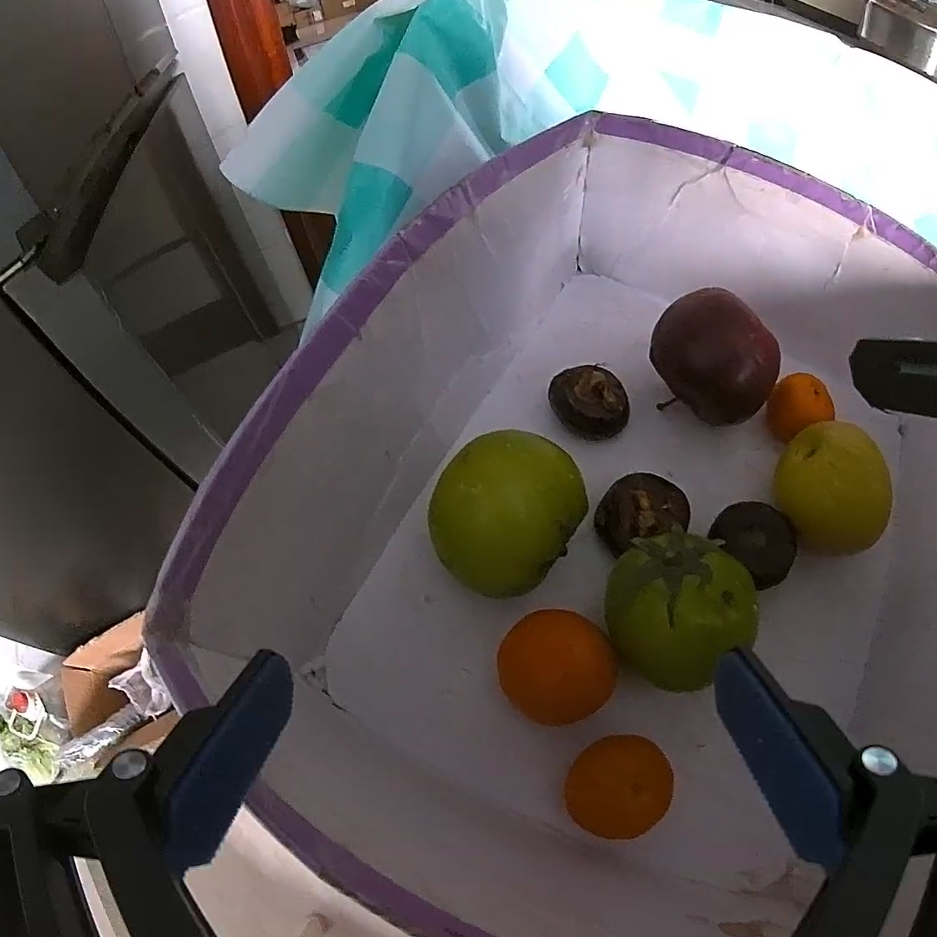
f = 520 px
Operator: After releasing the green persimmon, which way in the camera image should the wrist move to get to the green apple near column 505, row 511, right or left?
Robot: left
Operator: Picture a shutter sliding up over the image from the bottom. Which gets covered first: the green persimmon or the dark red apple near column 713, row 366?
Robot: the green persimmon
Operator: Always grabbing the rightmost remaining item in view, which of the yellow-green fruit near column 833, row 486 or the green apple near column 505, row 511 gets picked second?
Robot: the green apple
Operator: To get the green persimmon out of the picture by the longest sideways route, do I slide it left or right?
Robot: left
